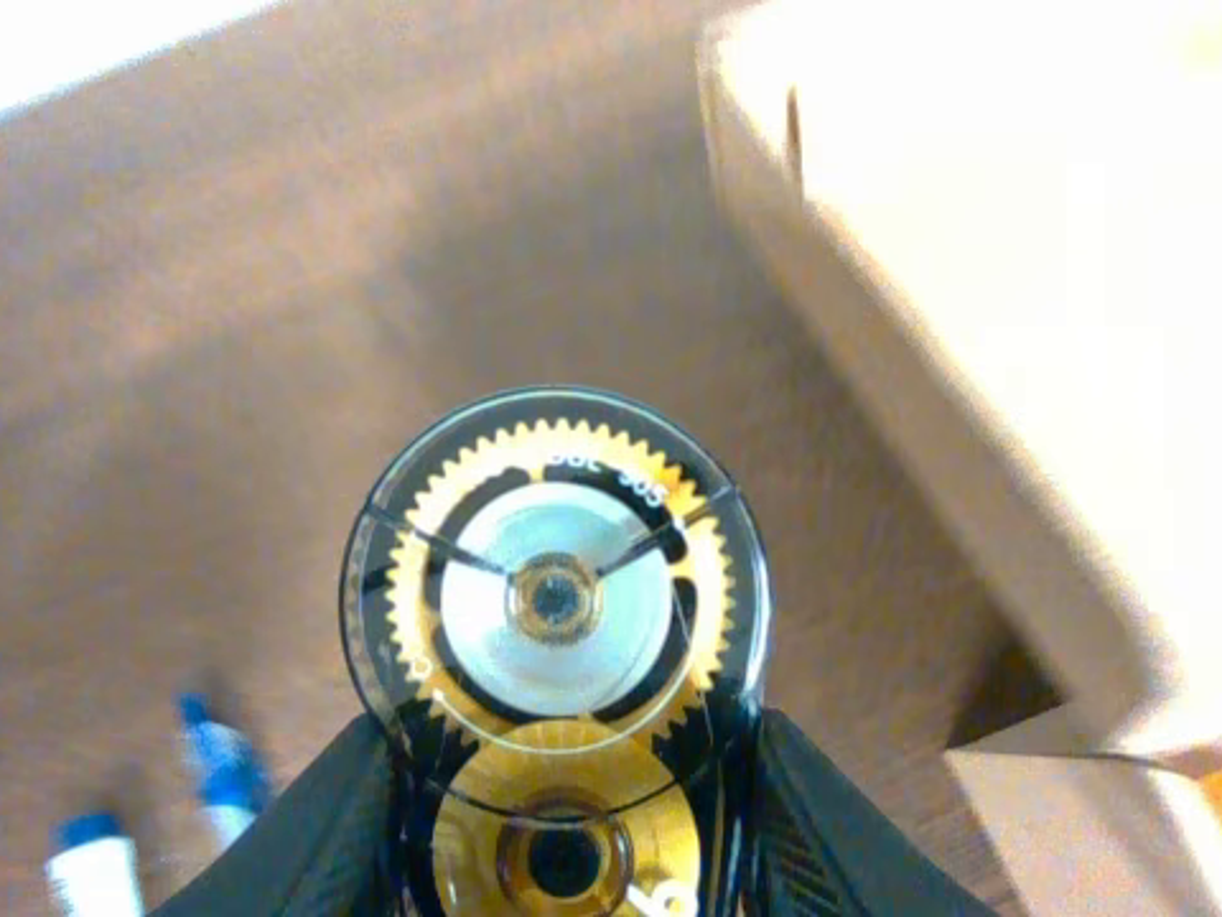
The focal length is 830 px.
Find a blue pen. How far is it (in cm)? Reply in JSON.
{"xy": [225, 765], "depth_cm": 23.8}
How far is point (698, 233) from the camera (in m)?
0.276
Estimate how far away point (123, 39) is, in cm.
34.6
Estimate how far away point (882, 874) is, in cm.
6.0
